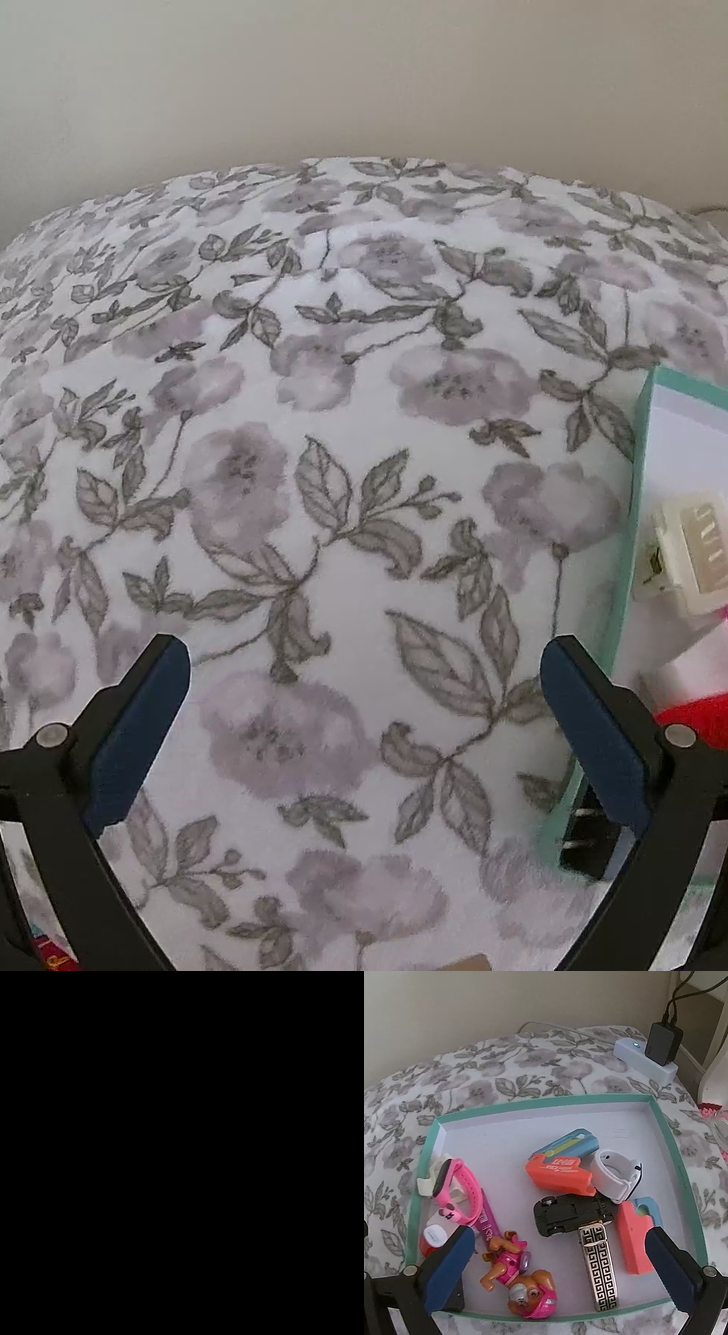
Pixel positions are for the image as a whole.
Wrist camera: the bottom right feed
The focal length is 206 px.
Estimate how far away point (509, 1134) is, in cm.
25.2
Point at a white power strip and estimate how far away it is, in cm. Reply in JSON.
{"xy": [631, 1053], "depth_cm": 29.8}
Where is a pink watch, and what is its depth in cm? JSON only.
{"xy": [454, 1189], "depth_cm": 19.2}
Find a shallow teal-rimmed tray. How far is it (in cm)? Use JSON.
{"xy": [542, 1103], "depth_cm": 24.4}
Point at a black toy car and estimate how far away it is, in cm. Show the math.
Location: (574, 1212)
Edge pixels: (534, 1220), (613, 1202)
Span in pixels = √((613 - 534)² + (1220 - 1202)²) = 81 px
Actual span ≈ 7.2 cm
Depth = focal length · actual span / span in pixels = 206 · 7.2 / 81 = 18.3 cm
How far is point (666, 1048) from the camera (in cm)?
24.2
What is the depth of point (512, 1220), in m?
0.201
